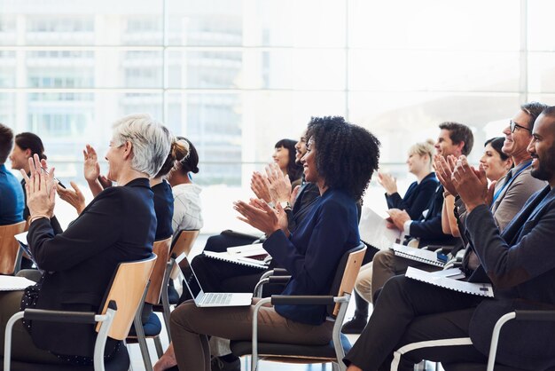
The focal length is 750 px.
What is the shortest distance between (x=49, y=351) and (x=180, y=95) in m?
8.57

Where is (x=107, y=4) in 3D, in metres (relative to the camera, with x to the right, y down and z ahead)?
(-2.47, -2.63, 10.98)

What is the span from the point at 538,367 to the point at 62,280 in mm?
1489

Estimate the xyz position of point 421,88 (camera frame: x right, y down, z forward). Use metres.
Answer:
(2.02, -1.36, 10.55)

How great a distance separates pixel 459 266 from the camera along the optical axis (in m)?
3.02

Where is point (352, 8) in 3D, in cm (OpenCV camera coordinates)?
(103, -244, 1041)

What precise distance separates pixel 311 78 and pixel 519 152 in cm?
730

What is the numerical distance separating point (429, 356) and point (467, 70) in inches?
346

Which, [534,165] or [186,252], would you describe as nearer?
[534,165]

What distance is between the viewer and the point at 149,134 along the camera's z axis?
2.69m

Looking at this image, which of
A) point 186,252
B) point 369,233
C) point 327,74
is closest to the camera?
point 186,252

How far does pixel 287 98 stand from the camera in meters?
10.5

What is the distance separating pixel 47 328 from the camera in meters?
2.36

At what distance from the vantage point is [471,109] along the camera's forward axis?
1106 cm

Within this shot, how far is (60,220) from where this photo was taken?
10.7 metres

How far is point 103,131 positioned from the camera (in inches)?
455

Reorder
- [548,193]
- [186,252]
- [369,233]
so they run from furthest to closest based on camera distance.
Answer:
[369,233] → [186,252] → [548,193]

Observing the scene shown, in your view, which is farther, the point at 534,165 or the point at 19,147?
the point at 19,147

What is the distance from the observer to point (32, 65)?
435 inches

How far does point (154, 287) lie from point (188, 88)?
7083mm

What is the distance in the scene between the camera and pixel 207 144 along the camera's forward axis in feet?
38.1

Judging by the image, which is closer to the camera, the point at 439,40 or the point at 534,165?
the point at 534,165

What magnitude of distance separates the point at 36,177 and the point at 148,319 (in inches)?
38.9
